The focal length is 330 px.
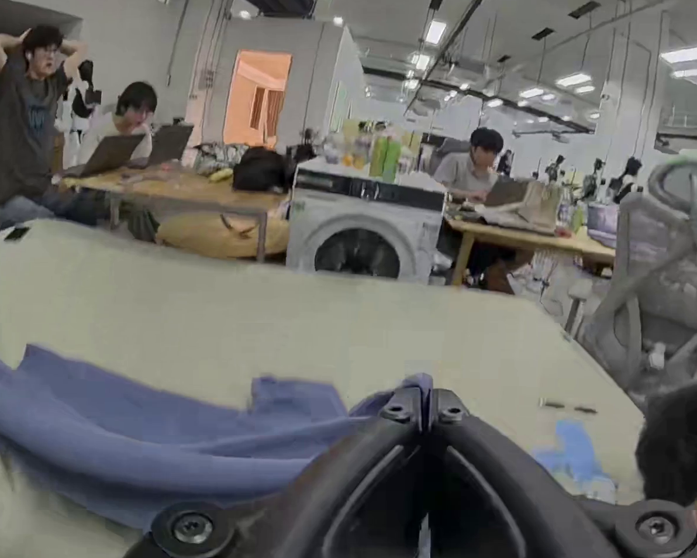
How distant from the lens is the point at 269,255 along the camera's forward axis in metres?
1.513

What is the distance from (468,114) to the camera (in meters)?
6.692

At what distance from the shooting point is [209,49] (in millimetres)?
4786

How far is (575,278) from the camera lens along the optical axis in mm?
3243

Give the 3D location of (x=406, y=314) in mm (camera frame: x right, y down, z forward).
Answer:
(146, 93, 838)

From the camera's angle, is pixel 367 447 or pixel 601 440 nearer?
pixel 367 447

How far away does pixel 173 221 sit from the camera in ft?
5.513

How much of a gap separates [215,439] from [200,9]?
6622 mm

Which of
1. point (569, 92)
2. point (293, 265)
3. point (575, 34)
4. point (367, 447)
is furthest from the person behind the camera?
point (569, 92)

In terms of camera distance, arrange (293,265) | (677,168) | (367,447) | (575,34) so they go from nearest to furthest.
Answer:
(367,447) < (677,168) < (293,265) < (575,34)

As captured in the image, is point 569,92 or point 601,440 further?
point 569,92

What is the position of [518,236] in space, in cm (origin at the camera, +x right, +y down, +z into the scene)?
(65.7, -16.0, 116.1)

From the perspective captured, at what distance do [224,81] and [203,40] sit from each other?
90.5 cm

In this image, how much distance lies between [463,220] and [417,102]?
23.172 ft

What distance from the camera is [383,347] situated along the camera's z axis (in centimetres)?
68.7

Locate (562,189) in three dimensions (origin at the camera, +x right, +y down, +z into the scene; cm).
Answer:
(86.5, -36.0, 112.3)

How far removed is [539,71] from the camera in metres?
6.265

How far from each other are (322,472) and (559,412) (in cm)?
62.1

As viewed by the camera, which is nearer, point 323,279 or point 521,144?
point 323,279

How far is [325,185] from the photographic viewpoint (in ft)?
3.976

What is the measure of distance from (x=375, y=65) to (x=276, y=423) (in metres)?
8.511

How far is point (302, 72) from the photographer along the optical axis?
5.224 m

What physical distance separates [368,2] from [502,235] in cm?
747.6
